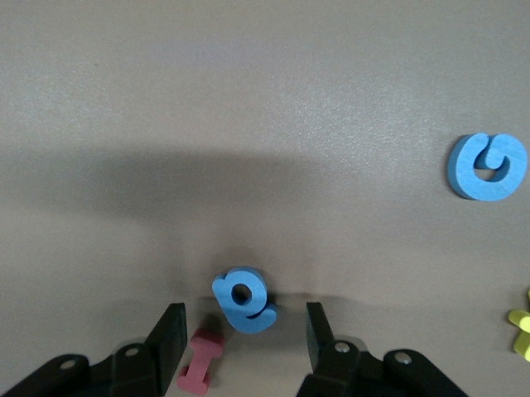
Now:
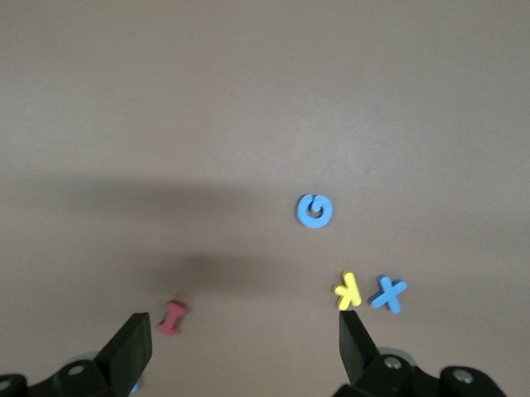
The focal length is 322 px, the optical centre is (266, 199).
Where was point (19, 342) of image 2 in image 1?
out of view
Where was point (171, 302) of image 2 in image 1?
[201, 333]
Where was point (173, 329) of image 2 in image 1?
[206, 381]
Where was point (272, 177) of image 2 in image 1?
[404, 98]
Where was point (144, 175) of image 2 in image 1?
[151, 92]
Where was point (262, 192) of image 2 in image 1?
[384, 128]
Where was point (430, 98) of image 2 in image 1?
out of view
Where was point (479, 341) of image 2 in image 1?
out of view
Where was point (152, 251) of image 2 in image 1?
[167, 239]
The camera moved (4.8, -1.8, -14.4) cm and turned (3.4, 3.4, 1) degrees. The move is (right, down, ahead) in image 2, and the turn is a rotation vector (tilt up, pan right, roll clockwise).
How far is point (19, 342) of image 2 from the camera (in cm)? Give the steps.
In image 1: out of view, so can't triangulate
Depth ≈ 30.2 cm
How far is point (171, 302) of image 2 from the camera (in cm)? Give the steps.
In image 1: (201, 333)
Lens distortion: small
Corrected for the turn = (201, 333) rotated by (-3.4, -3.4, -1) degrees = (181, 359)
Disparity in y = 359 − 302 = 57 px
Pixels from centre = 359 − 199 = 160 px
Depth = (focal length × move down − pixels from centre × move ahead) / disparity = (322 × (-1.8) − 160 × (-14.4)) / 57 = (-579.6 − (-2304)) / 57 = 1724.4 / 57 = 30.3 cm
